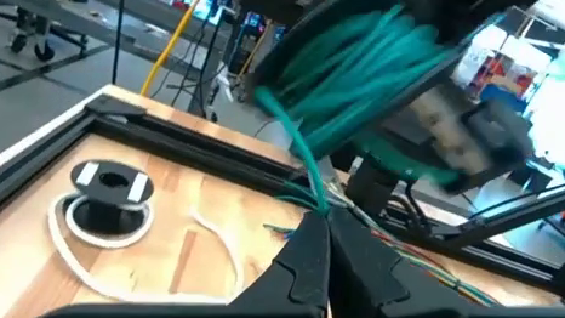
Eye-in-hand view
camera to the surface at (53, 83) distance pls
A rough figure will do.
230 centimetres.
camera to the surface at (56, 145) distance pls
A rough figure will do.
38 centimetres.
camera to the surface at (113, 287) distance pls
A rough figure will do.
28 centimetres.
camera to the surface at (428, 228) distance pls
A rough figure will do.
54 centimetres.
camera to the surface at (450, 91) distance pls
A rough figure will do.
20 centimetres.
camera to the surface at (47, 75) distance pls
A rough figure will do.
235 centimetres.
